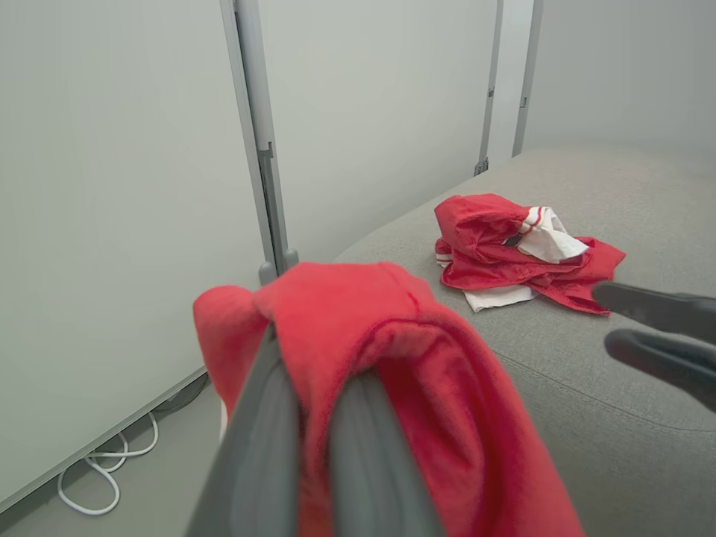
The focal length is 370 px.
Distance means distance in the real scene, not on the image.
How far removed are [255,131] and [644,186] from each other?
802 millimetres

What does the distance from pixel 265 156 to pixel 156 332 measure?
41.7 cm

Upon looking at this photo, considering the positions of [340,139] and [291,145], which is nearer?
[291,145]

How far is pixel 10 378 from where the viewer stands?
0.50 meters

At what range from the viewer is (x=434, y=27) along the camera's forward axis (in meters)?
1.04

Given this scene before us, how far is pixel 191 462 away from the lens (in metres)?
0.68

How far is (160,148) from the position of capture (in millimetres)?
575

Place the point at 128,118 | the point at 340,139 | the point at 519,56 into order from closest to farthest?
the point at 128,118, the point at 340,139, the point at 519,56

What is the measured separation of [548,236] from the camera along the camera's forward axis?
17.76 inches

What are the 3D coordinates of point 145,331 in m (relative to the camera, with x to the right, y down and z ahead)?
(-0.400, 0.120, 0.654)

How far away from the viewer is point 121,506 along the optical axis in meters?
0.61

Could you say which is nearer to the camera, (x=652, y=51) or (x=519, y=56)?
(x=652, y=51)

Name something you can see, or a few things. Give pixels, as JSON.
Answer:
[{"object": "cloth", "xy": [381, 350]}]

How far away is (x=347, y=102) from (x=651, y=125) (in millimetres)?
976

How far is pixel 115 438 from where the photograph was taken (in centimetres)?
71.5

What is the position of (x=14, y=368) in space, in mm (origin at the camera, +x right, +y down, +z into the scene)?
(-523, 155, 496)

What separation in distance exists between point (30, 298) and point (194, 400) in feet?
1.40

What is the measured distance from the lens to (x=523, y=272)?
1.542ft
